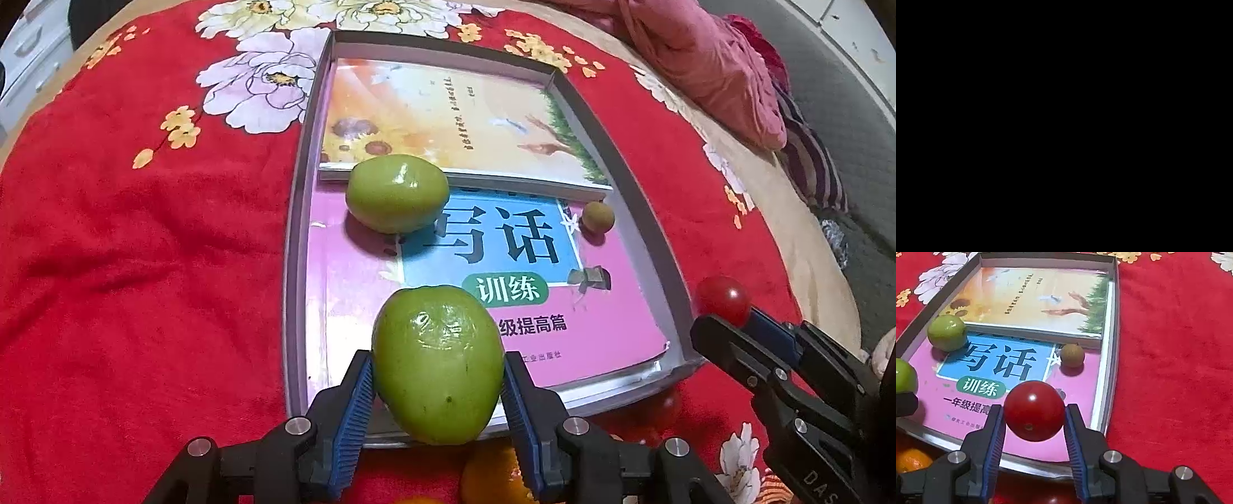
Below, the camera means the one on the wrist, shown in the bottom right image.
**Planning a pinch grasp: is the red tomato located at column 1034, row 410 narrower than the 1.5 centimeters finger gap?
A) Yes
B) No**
B) No

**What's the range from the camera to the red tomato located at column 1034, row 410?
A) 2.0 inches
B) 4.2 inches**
B) 4.2 inches

